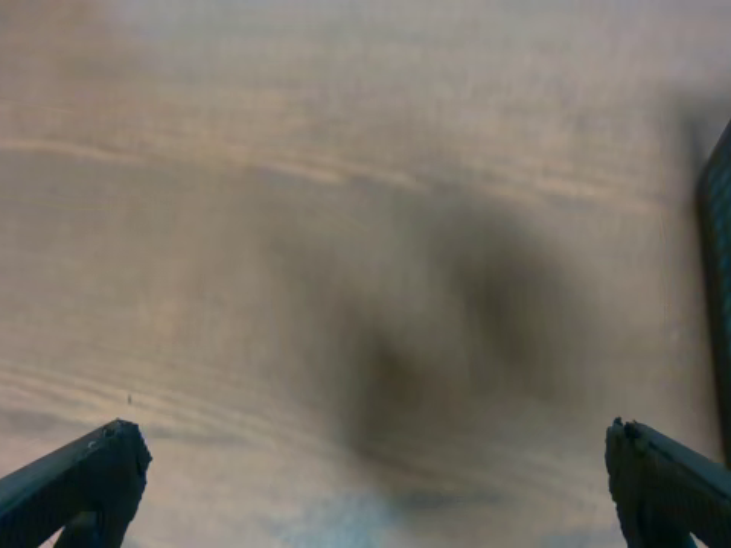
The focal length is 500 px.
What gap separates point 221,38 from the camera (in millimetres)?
434

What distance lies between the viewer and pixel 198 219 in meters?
0.347

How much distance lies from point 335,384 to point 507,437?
98 millimetres

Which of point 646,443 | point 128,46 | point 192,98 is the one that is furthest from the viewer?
point 128,46

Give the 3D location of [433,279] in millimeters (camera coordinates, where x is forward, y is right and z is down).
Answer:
(307, 42, 3)

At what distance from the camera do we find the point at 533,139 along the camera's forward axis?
347 millimetres

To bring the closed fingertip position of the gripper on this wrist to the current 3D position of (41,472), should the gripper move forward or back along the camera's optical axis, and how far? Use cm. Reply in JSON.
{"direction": "back", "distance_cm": 2.3}

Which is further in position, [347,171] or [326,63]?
[326,63]

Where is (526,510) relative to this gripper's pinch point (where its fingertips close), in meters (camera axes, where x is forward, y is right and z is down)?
(0.150, 0.080, 0.085)

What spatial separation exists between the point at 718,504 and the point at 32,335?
1.201ft

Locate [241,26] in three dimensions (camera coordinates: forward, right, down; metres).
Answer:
(0.438, -0.110, -0.220)

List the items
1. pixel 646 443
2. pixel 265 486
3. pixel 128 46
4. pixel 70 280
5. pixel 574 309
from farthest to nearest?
pixel 128 46
pixel 70 280
pixel 574 309
pixel 265 486
pixel 646 443

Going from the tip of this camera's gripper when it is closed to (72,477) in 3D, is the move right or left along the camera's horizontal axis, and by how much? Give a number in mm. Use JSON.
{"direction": "left", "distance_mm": 46}

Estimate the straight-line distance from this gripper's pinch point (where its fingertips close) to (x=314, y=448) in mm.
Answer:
187

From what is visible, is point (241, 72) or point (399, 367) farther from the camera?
point (241, 72)

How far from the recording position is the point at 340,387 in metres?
0.283

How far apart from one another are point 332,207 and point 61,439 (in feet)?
0.708

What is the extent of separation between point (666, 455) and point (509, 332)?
0.698 ft

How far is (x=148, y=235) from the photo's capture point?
13.62 inches

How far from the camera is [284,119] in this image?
382mm

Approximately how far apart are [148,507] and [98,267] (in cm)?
16.3

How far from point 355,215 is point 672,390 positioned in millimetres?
213

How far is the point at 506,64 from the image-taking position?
382mm

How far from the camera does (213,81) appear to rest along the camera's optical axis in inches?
16.15

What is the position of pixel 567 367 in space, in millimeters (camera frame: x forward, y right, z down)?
(274, 113, 52)

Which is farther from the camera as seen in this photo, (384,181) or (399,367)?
(384,181)

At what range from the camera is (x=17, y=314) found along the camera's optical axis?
329 millimetres
